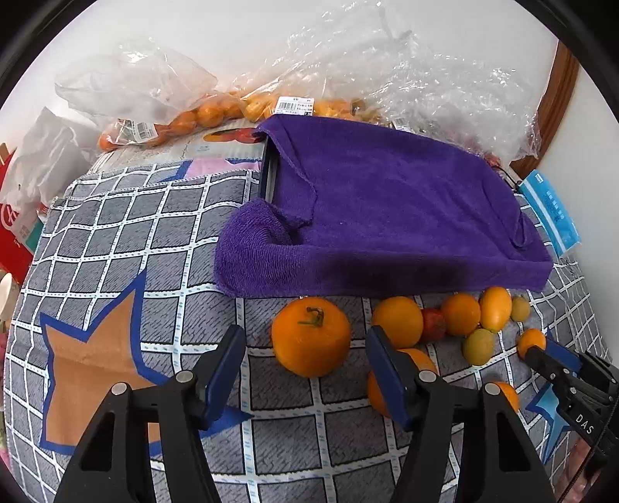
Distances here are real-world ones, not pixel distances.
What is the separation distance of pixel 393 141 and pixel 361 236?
168 mm

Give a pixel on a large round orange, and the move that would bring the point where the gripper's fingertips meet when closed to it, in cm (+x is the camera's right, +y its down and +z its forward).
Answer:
[312,337], offset (0.3, -0.3, -2.2)

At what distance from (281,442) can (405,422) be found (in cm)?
7.5

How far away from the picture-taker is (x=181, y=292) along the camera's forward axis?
0.467ft

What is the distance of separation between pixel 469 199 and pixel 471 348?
0.206 m

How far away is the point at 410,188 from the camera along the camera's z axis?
8.93 inches

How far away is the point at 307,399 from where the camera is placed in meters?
0.119

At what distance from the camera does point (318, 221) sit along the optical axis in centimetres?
18.8

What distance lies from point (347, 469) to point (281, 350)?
0.080 metres

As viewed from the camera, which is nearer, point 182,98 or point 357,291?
point 357,291

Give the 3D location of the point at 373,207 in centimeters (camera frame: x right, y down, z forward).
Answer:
(6.2, -5.6, 20.5)

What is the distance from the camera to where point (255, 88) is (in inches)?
10.89

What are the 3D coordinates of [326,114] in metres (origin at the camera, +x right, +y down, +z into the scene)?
(0.029, -0.208, 0.271)

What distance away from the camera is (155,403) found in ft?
0.198

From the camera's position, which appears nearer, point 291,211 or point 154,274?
point 154,274

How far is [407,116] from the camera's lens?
269mm

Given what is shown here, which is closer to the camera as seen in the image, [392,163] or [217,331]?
[217,331]

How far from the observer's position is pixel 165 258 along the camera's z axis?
158 millimetres
